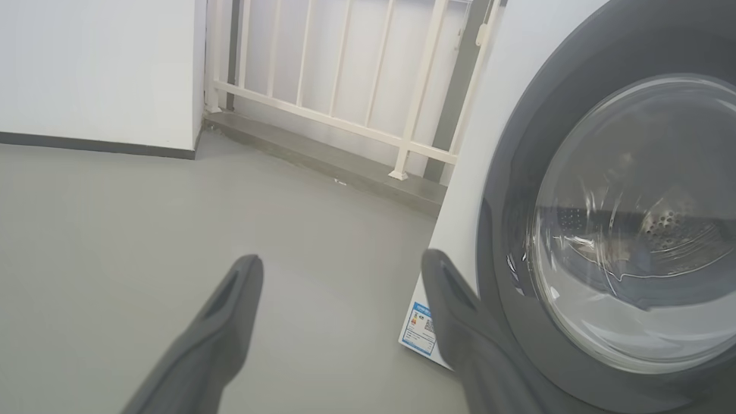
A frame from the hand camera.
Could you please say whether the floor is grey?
Yes, the floor is grey.
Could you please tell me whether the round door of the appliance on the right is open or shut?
The round door is shut.
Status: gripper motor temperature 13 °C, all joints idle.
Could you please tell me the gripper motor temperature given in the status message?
The gripper motor temperature is 13 °C.
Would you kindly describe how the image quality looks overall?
The image looks somewhat hazy and soft, with low contrast.
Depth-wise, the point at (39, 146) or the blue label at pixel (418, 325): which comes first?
The closer one is the blue label at pixel (418, 325).
